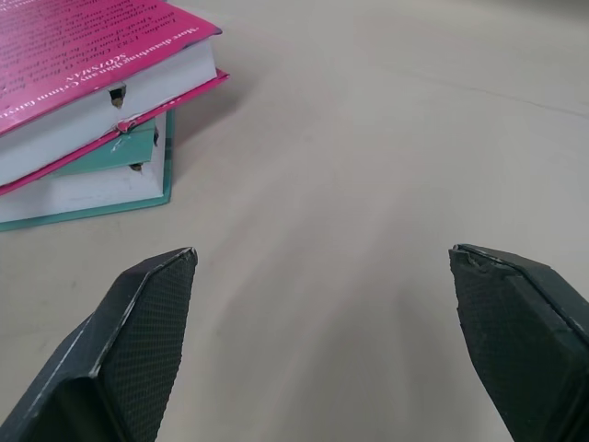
Depth reading at pixel [211, 31] (mm)? Looking through the camera, pixel [211, 31] is about 199 mm away.
Which would the camera see as farther away: pixel [232, 224] or pixel [459, 264]? Seen from the camera, of pixel [232, 224] and pixel [459, 264] the further one is pixel [232, 224].
Let me know the depth of pixel [284, 226]. I need it in mm. Pixel [284, 226] lies at roughly 180 mm from the camera.
